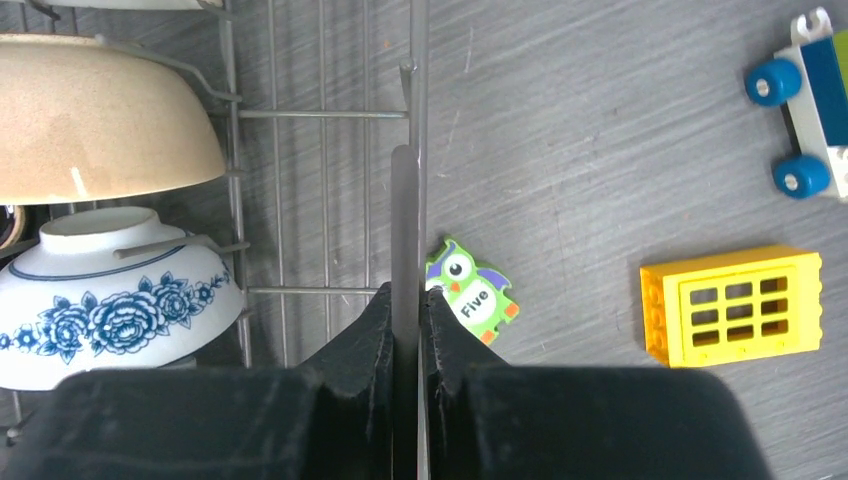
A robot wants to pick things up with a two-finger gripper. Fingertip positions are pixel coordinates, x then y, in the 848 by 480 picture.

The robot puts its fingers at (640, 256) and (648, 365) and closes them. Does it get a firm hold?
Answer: No

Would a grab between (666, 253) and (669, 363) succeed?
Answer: Yes

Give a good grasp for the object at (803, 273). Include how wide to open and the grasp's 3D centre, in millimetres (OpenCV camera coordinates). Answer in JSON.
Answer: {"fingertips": [[694, 363], [696, 241]], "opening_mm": 88, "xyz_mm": [192, 41, 297]}

